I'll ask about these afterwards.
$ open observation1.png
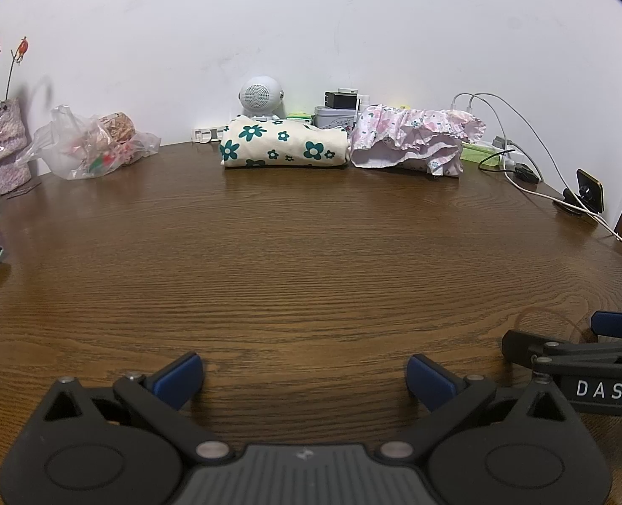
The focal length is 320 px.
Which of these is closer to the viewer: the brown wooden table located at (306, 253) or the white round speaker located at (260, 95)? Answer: the brown wooden table
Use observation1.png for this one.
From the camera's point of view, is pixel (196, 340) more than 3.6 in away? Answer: yes
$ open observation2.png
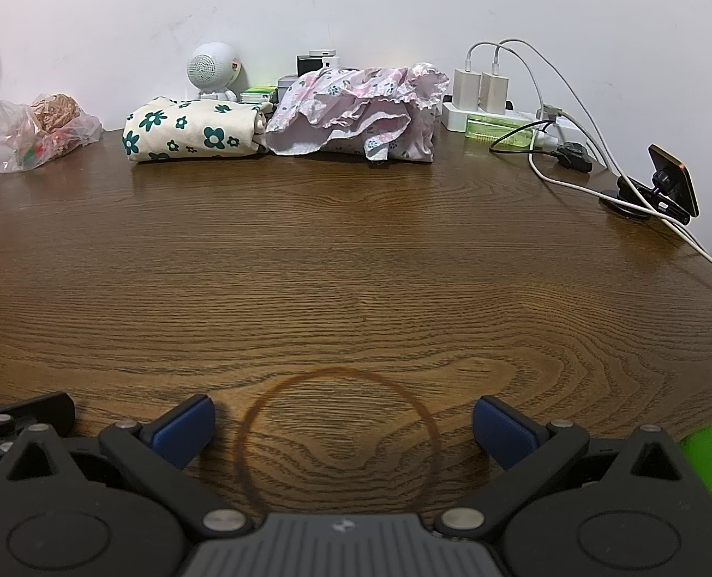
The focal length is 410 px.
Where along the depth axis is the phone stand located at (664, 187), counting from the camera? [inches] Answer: 11.2 in
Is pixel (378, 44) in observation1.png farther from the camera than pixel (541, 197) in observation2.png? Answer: yes
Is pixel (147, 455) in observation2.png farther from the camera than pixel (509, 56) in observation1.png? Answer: no
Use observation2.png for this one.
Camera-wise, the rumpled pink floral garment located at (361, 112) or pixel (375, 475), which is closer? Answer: pixel (375, 475)
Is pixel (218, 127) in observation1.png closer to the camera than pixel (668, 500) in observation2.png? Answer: no
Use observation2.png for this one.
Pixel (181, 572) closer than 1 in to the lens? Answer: no
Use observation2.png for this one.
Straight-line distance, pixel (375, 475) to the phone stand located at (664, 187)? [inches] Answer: 14.1 in
